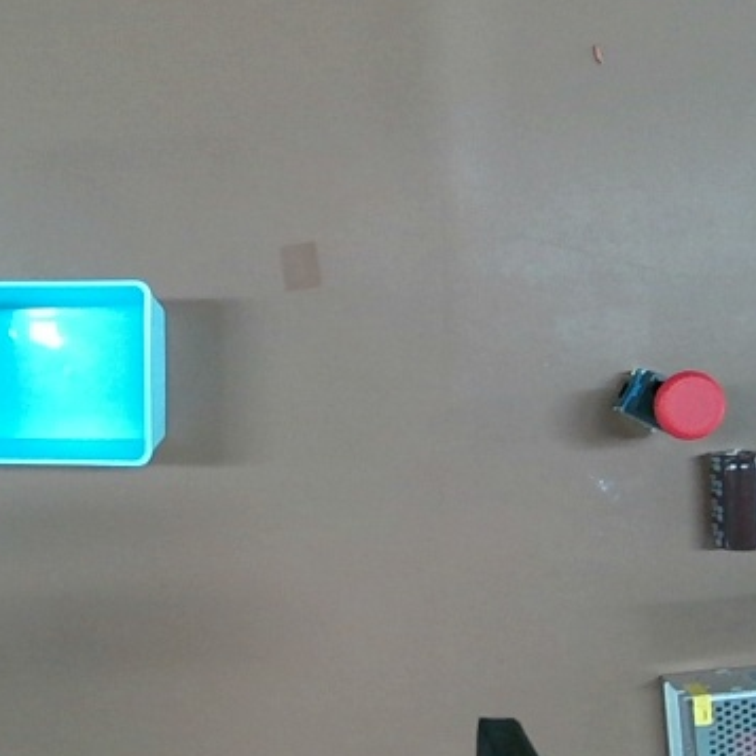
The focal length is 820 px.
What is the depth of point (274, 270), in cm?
54.1
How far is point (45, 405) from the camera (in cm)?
55.5
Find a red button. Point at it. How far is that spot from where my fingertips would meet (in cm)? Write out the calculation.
Where the fingertips would meet: at (238, 740), depth ≈ 16.4 cm
Red button: at (691, 399), depth ≈ 45.0 cm
Ahead = object depth − fingertip depth = 45.0 − 16.4 = 28.6 cm
Right of the fingertips ≈ 23.1 cm
Down from the fingertips ≈ -8.0 cm
Straight-line distance = √(ahead² + right² + down²) = √(28.6² + 23.1² + (-8.0)²) = 37.6 cm
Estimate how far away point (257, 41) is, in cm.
53.0
